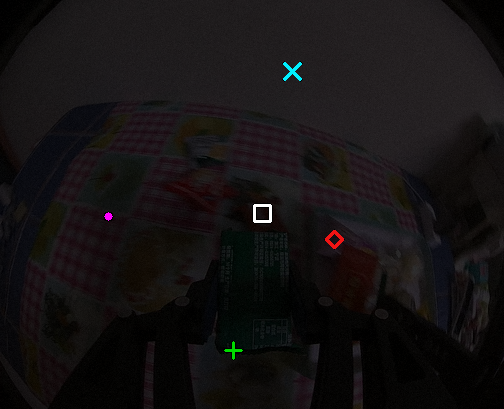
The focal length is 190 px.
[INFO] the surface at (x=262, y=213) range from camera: 245 millimetres.
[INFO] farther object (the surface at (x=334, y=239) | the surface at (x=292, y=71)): The surface at (x=292, y=71).
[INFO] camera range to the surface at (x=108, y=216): 222 millimetres.
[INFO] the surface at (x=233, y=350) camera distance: 85 millimetres.
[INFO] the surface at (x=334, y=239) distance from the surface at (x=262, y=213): 101 millimetres.
